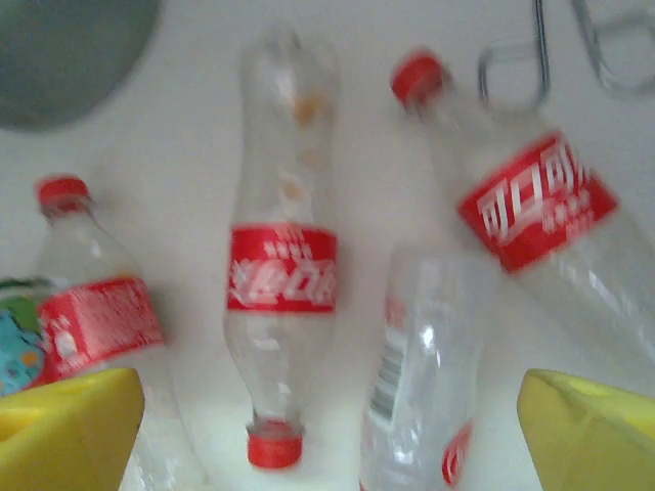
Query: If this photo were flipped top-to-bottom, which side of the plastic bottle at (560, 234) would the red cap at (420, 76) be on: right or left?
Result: Left.
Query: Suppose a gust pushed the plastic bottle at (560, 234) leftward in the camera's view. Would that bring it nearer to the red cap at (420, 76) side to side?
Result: Yes.
